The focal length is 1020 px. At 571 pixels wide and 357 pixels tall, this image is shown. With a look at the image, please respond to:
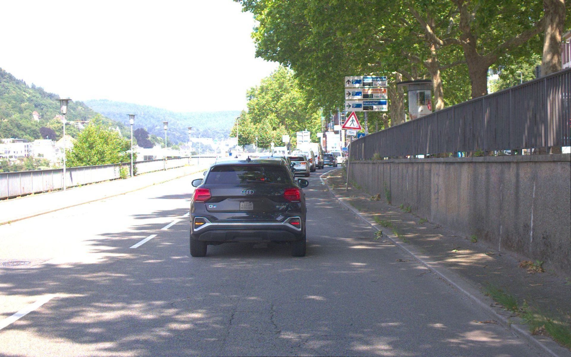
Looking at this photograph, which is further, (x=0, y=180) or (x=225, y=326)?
(x=0, y=180)

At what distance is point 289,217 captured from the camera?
14851mm

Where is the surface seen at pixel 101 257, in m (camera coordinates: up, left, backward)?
(-1.26, 2.80, -15.66)

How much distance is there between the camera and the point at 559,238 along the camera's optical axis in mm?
12104

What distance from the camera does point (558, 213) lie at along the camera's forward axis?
40.1 ft

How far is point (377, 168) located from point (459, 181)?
18239mm

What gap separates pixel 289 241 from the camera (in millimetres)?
14919

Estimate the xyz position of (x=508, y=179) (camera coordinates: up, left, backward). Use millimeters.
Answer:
(-63, -3342, -15174)

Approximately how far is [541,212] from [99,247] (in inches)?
307

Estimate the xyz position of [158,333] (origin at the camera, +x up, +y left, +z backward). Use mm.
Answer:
(-1372, 1095, -8891)

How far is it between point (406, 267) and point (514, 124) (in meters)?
2.95

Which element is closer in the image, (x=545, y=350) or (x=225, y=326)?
(x=545, y=350)

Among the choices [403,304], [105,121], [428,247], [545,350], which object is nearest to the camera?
[545,350]

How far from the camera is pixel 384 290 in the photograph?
1165 centimetres

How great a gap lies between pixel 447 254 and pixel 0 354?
8733 mm

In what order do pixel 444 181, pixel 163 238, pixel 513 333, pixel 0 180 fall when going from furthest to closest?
pixel 0 180 > pixel 444 181 > pixel 163 238 > pixel 513 333

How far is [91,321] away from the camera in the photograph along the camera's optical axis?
374 inches

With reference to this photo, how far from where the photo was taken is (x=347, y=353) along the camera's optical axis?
798 centimetres

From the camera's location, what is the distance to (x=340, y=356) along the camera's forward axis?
7882mm

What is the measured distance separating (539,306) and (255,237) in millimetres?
5786

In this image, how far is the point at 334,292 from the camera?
453 inches

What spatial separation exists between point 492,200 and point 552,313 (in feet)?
23.4

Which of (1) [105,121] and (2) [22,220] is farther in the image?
(1) [105,121]
